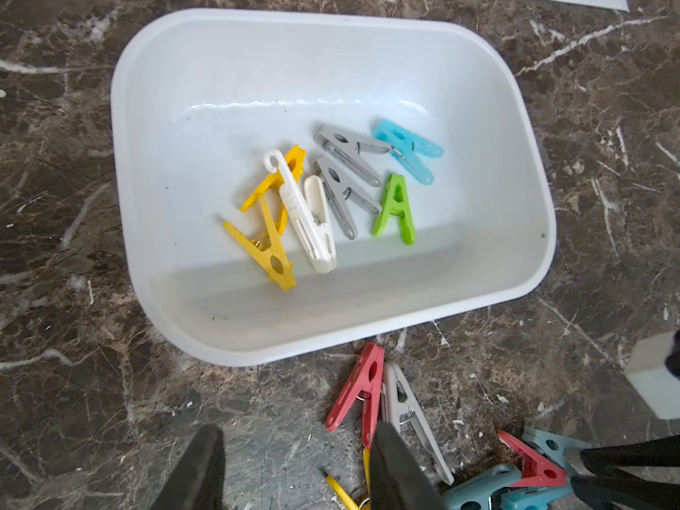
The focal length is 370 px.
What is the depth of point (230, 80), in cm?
22.9
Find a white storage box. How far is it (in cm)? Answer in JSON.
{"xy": [126, 133], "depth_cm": 16.3}
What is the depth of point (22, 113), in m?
0.212
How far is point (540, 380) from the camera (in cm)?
28.3
